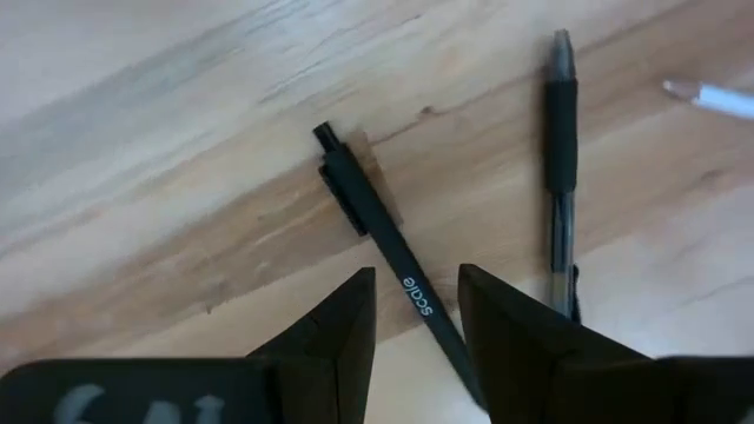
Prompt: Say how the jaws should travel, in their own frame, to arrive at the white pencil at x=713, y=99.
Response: Right 11.3 cm / up 4.8 cm / forward 5.0 cm

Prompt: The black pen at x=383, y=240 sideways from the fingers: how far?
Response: Left 0.9 cm

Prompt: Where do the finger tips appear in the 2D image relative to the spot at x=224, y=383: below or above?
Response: Above

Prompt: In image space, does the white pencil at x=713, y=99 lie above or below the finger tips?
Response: Above

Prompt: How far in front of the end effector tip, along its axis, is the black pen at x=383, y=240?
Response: 3.5 cm

